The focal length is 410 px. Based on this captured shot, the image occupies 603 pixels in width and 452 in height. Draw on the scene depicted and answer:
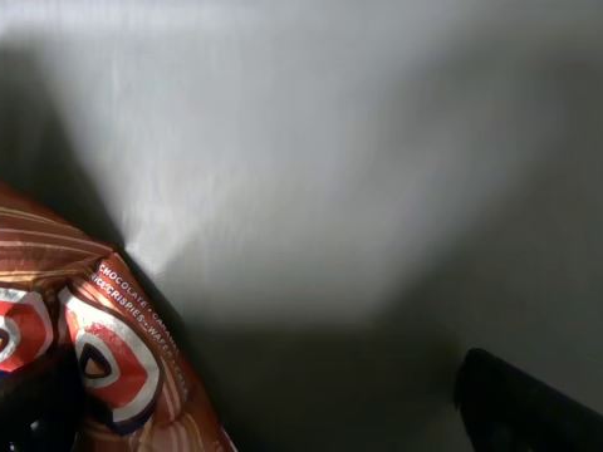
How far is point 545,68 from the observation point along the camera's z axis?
0.304 feet

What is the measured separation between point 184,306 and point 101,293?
0.02m

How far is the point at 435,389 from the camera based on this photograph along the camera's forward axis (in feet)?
0.32

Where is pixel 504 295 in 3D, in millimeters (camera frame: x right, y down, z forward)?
(46, 16, 96)

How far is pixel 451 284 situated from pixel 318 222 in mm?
33

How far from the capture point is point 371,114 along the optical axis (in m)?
0.09

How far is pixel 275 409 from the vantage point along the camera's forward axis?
9.5cm

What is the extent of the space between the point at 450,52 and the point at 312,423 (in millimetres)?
89

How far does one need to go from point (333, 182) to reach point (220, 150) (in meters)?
0.03

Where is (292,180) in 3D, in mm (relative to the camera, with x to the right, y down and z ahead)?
(-2, -10, 91)

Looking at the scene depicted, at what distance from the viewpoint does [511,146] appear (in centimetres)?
9.3

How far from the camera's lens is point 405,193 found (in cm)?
9.3

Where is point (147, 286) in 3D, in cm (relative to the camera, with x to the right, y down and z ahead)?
(-3.5, 1.4, 9.0)

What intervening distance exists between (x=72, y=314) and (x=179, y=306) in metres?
0.02

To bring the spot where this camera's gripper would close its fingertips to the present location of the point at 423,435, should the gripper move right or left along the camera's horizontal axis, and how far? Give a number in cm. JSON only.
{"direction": "right", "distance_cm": 3.7}

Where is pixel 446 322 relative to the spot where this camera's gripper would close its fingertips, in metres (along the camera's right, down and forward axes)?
(0.042, -0.012, 0.001)

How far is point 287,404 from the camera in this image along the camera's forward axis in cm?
9.5

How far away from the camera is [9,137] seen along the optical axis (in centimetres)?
8.5

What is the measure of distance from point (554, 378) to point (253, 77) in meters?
0.10

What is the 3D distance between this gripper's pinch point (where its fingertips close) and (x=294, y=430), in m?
0.02

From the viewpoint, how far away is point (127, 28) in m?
0.09
